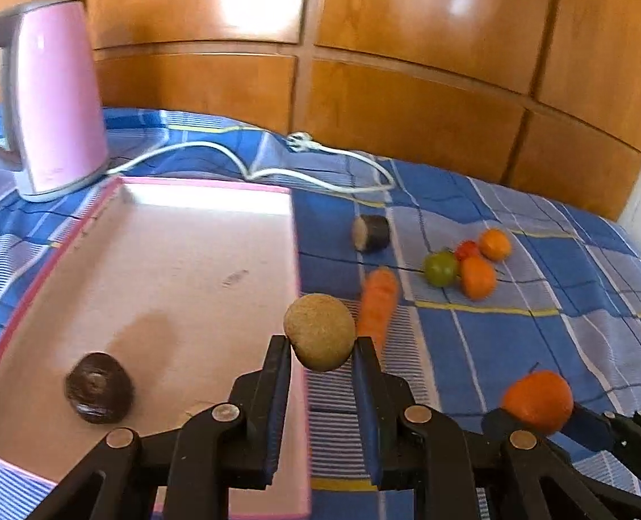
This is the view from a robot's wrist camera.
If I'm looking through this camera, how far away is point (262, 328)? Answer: approx. 235 mm
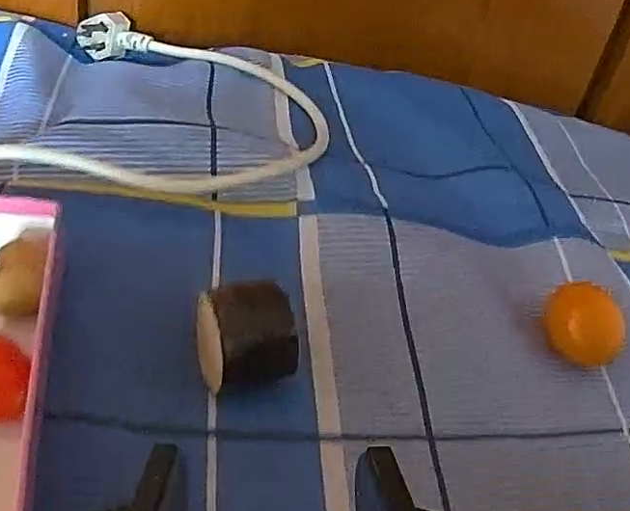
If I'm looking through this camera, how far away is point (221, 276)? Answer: approx. 231 mm
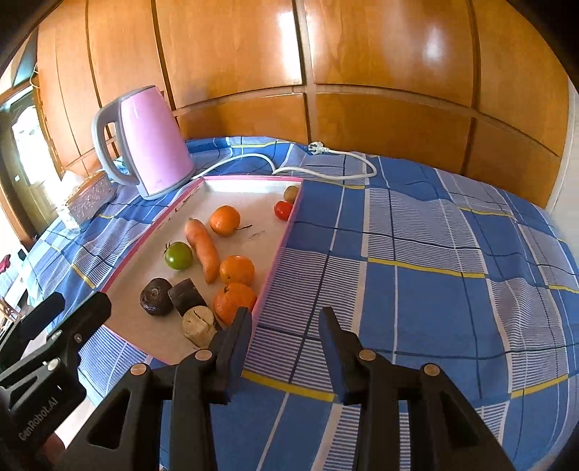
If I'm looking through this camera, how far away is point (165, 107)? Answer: approx. 335 mm
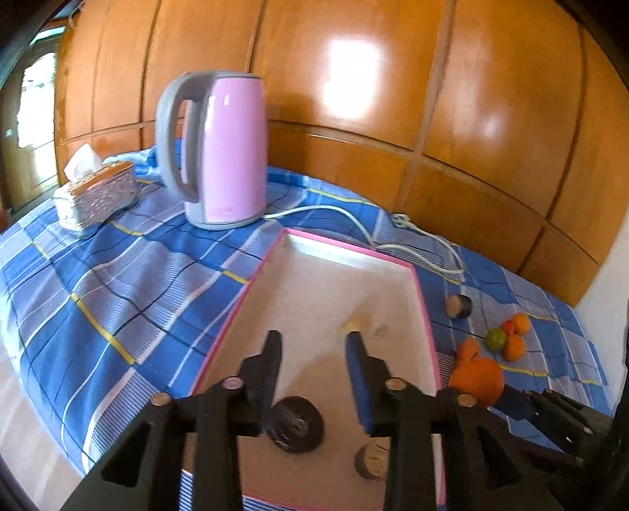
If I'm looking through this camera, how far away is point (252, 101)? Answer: approx. 266 mm
